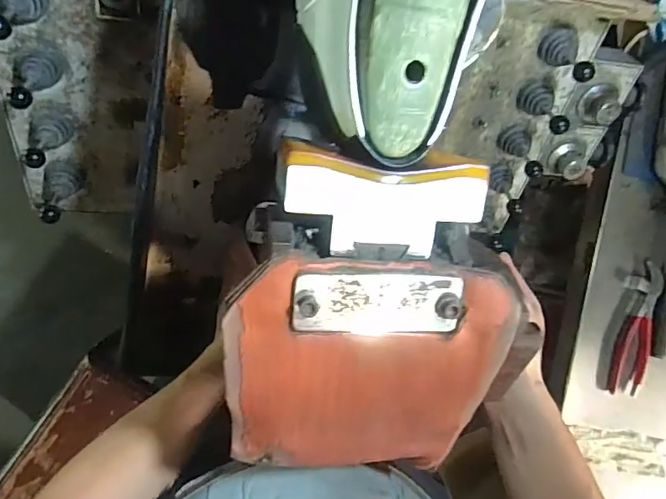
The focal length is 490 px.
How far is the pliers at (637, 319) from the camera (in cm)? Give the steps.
Opposite edges: (650, 261), (622, 393)
Real size across the line of sight ≈ 19.5 cm
Size in pixels = √((650 − 622)² + (393 − 261)²) = 135 px
Depth = focal length × real size ÷ size in pixels = 490 × 19.5 ÷ 135 = 70.8 cm
